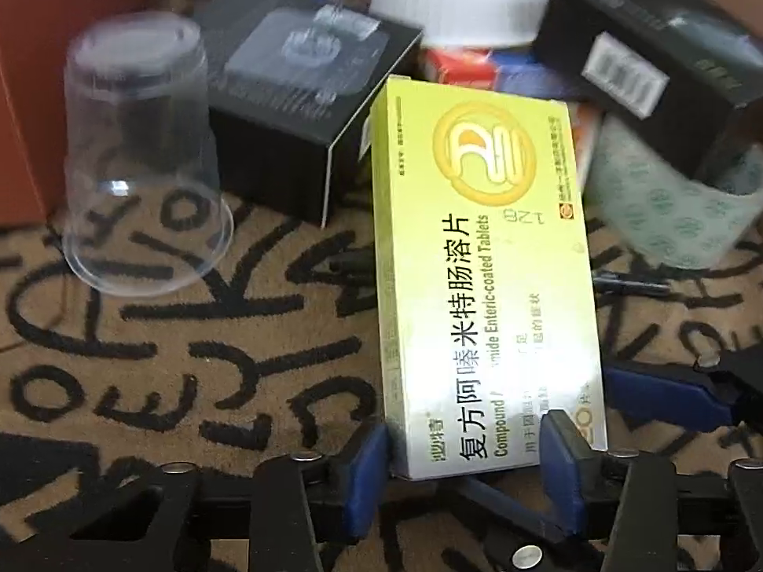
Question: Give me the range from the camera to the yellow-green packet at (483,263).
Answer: About 6.4 inches

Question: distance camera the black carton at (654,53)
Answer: About 8.4 inches

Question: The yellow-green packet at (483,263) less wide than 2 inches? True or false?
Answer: False

